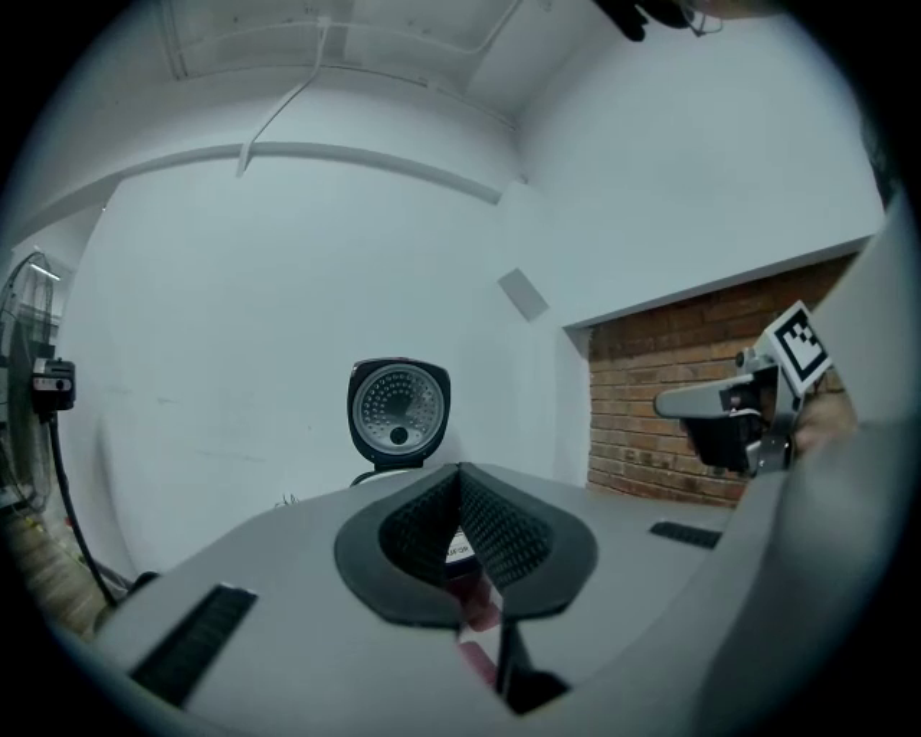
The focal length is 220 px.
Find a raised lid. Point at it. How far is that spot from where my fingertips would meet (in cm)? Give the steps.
Where the fingertips would meet: pixel (473, 463), depth ≈ 11.0 cm
Raised lid: pixel (399, 410), depth ≈ 53.0 cm
Forward = object depth - fingertip depth = 53.0 - 11.0 = 42.0 cm
Right of the fingertips ≈ -15.7 cm
Down from the fingertips ≈ 6.6 cm
Total distance = √(forward² + right² + down²) = √(42.0² + (-15.7)² + 6.6²) = 45.3 cm
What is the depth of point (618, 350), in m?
0.740
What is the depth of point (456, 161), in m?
0.834
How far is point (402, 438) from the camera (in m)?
0.530
